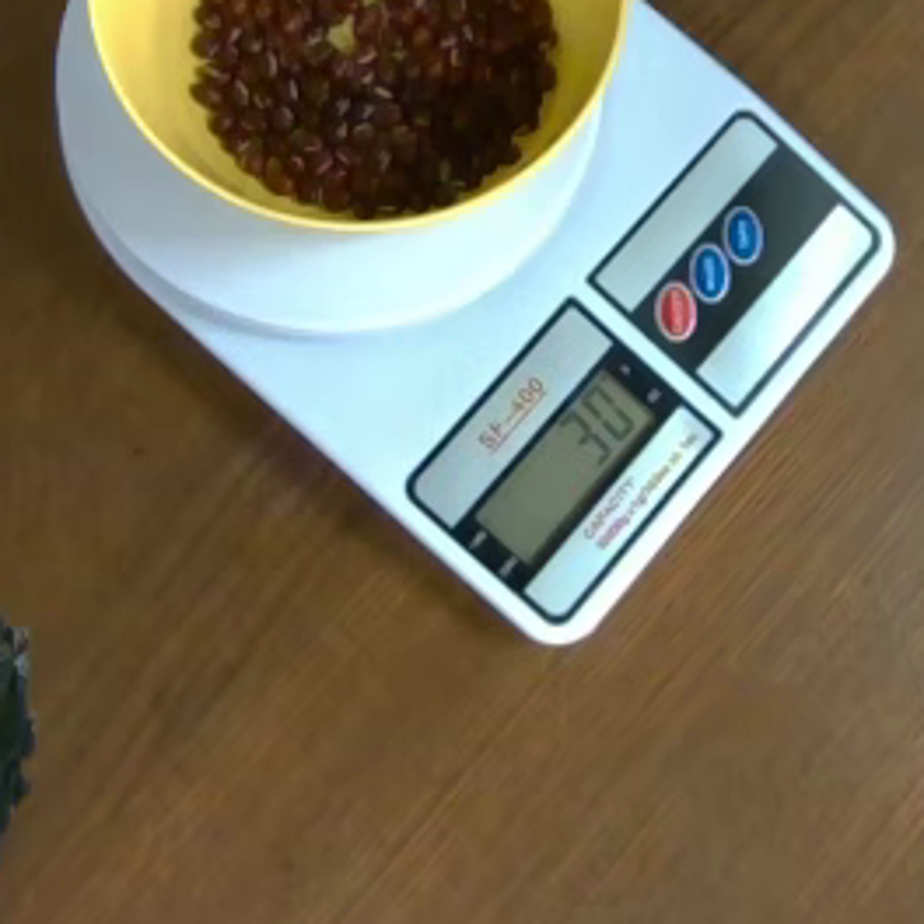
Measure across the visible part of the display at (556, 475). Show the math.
Physical size ≈ 5.2 cm
Edge pixels: (499, 542), (628, 394)
Size in the image = √((628 − 499)² + (542 − 394)²) = 196 px
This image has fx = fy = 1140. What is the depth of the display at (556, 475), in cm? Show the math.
Depth = focal length × physical size / size in the image = 1140 × 5.2 / 196 = 30.2 cm
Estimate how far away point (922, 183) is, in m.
0.345
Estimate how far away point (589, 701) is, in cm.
30.8
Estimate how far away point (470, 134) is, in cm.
28.9
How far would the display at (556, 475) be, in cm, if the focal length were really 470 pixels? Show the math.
Depth = focal length × physical size / size in the image = 470 × 5.2 / 196 = 12.5 cm
